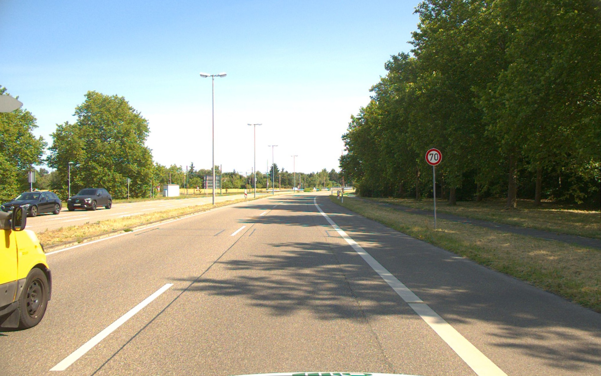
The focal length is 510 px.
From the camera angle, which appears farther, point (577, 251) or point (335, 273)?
point (577, 251)

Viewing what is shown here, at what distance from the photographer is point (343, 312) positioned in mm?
6272

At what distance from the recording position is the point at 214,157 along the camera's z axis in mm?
41041

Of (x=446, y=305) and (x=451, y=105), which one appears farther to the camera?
(x=451, y=105)

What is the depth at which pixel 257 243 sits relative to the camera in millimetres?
14002

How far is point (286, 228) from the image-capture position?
1922cm

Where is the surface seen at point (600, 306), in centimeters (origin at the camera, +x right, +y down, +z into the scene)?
(390, 153, 668)

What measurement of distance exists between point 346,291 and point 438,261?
407cm

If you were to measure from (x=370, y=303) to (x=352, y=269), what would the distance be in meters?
2.70

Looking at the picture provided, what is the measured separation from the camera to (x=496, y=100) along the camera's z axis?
23.6m

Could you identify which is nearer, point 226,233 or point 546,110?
point 226,233

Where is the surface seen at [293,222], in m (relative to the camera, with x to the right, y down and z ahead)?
(-0.52, 1.60, 22.85)

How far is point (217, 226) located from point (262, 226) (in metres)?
1.77

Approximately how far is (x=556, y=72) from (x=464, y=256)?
37.0ft

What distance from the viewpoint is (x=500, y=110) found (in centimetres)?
2387

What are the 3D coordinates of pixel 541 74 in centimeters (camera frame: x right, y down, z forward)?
(1004, -447, 2152)

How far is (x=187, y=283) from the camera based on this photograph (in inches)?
326

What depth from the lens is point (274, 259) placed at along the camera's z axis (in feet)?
36.2

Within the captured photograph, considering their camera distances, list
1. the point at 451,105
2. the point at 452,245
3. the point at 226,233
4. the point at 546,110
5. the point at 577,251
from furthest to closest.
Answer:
the point at 451,105
the point at 546,110
the point at 226,233
the point at 452,245
the point at 577,251

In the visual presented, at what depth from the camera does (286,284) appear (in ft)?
26.9

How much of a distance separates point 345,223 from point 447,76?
53.0 ft

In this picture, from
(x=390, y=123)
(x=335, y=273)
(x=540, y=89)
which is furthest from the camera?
(x=390, y=123)

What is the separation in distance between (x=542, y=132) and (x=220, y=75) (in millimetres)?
25026
